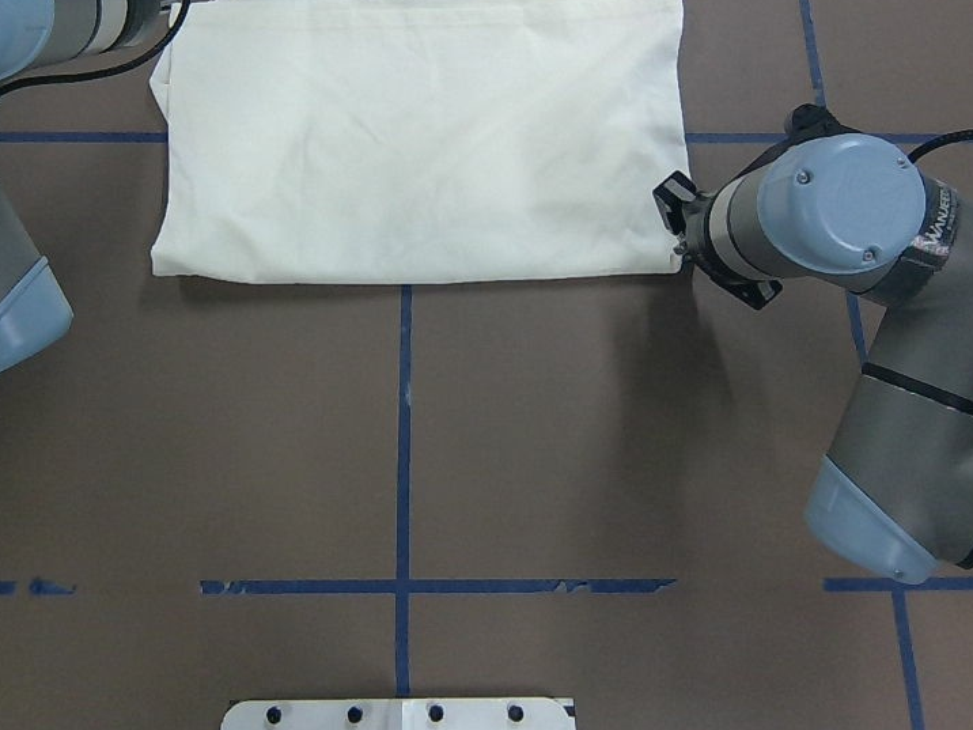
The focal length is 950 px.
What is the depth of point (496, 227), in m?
0.849
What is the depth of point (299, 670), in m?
0.734
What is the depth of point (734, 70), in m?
0.932
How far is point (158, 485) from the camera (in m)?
0.788
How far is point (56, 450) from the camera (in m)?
0.792
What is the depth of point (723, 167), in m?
0.893
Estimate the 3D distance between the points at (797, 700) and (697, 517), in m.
0.151
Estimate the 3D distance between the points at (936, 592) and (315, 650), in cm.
49.7
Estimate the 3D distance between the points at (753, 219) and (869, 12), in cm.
50.0
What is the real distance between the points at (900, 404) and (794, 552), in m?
0.278
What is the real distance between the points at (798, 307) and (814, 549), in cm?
20.8
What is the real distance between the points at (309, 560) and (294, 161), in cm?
34.7
